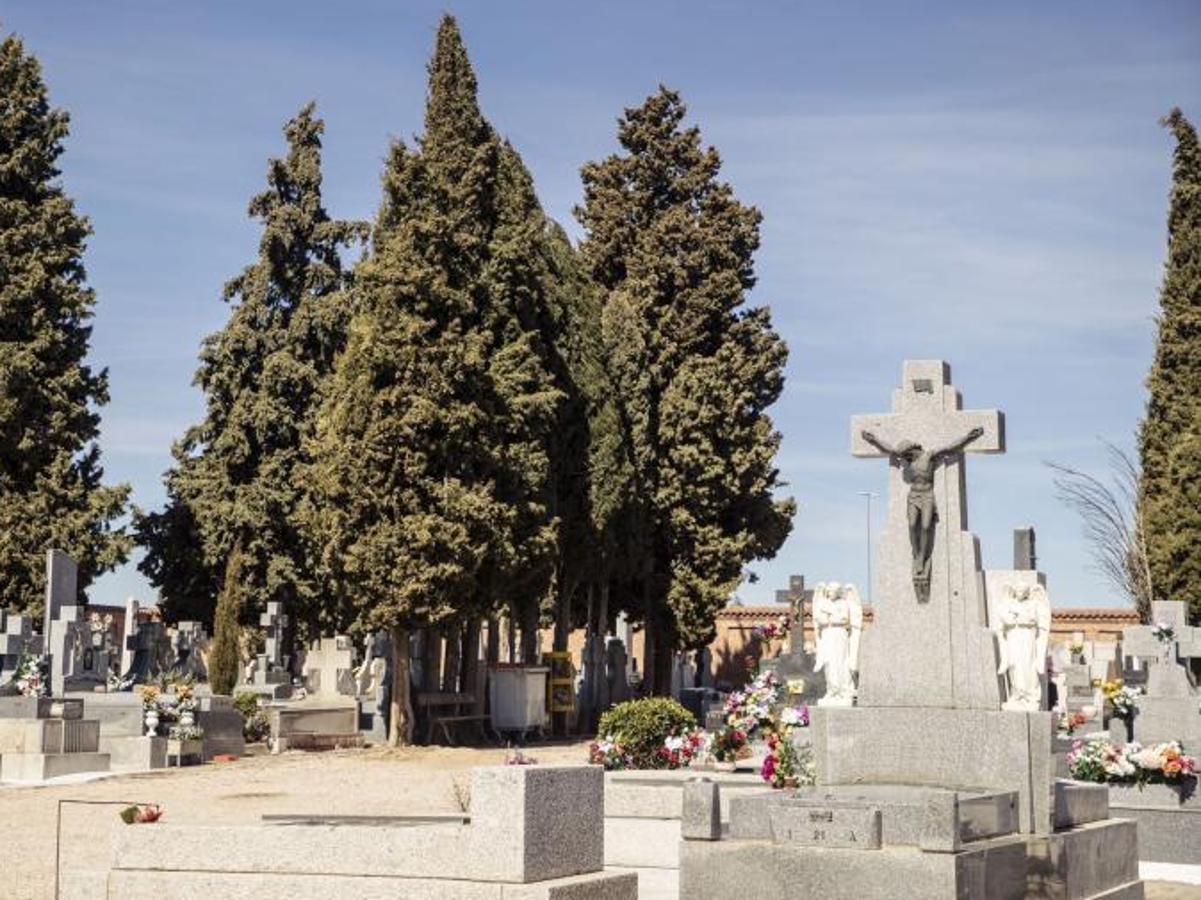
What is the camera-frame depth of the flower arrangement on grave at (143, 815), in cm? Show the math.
Edge pixels: (119, 814), (163, 812)
Actual size across the line of sight ≈ 26.3 cm
Size in the image = √((163 - 119)² + (814 - 812)²) = 44 px
Focal length ≈ 1620 px
Depth = focal length · actual size / size in the image = 1620 · 26.3 / 44 = 968.3 cm
